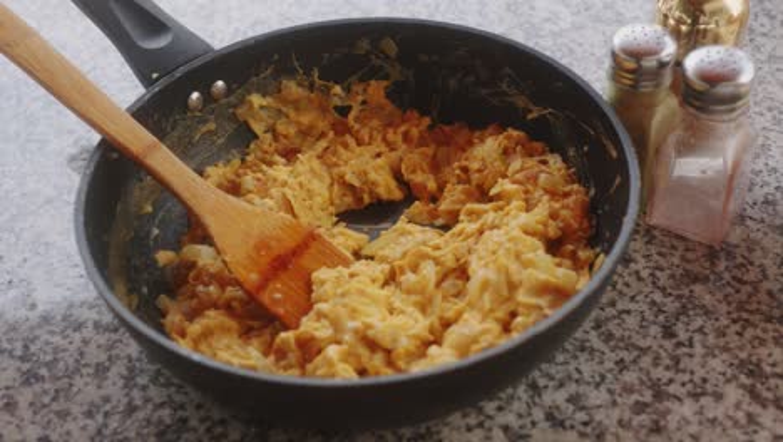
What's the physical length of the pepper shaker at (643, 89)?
8.5cm
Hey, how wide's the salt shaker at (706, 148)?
4.3cm
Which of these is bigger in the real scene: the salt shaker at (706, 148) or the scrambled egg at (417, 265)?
The scrambled egg
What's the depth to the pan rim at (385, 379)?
54.4cm
